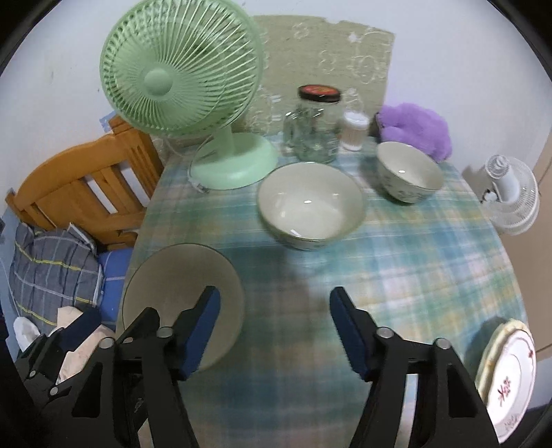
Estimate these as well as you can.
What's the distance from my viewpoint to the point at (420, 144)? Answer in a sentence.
The depth of the point at (420, 144) is 0.355m.
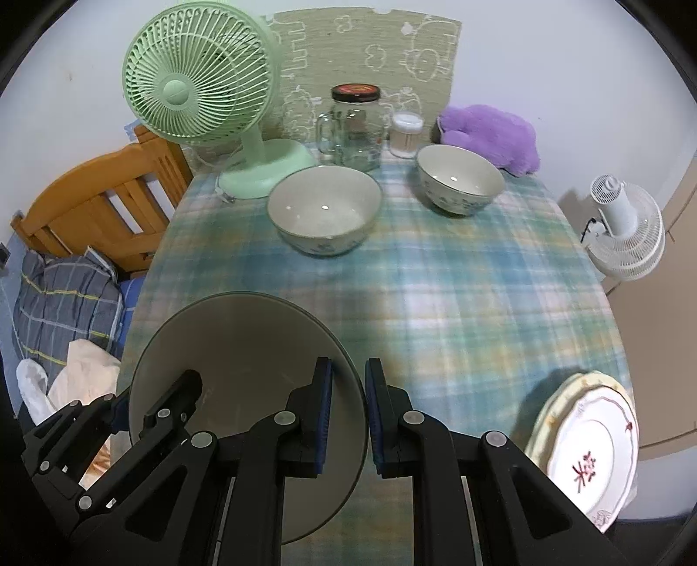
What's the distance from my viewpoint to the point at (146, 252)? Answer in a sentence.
The depth of the point at (146, 252) is 0.664m.
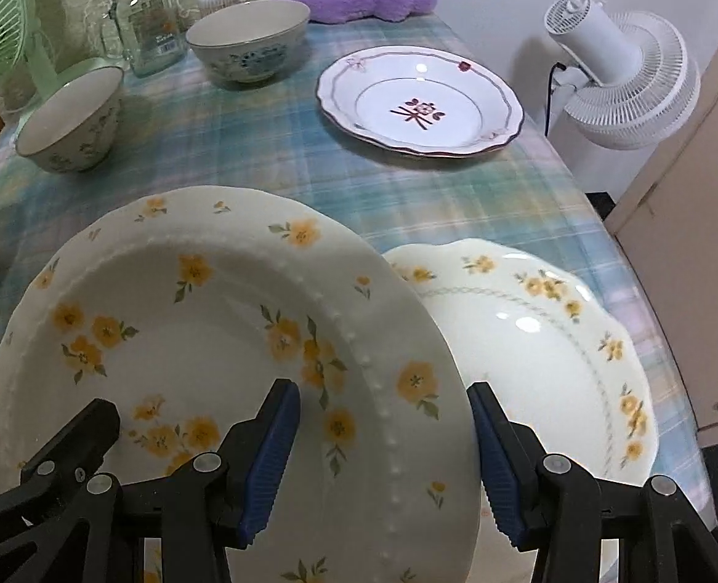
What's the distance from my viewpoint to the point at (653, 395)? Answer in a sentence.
The depth of the point at (653, 395) is 0.194m.
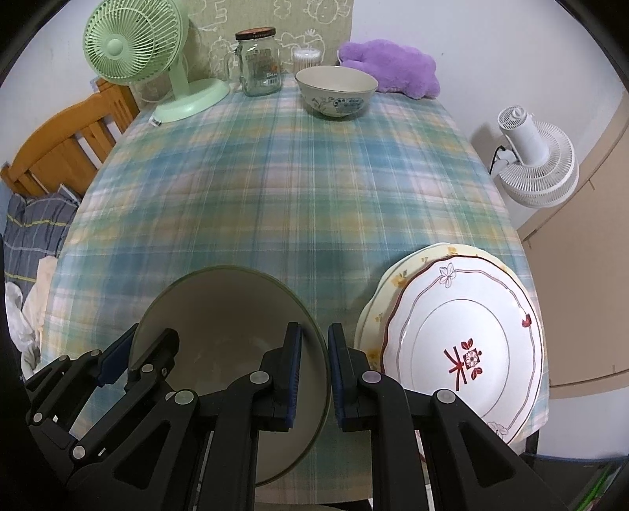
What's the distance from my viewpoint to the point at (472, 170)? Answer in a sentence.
The depth of the point at (472, 170) is 0.301m.
